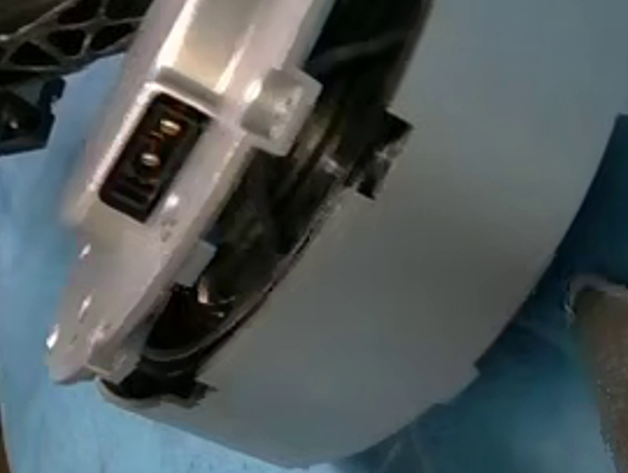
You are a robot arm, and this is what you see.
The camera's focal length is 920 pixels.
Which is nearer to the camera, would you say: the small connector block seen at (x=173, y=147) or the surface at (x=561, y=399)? small connector block seen at (x=173, y=147)
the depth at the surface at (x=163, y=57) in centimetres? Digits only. 9.4
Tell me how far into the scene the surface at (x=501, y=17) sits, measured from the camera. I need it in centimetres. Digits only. 9.2
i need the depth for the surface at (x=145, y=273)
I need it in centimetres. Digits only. 9.6
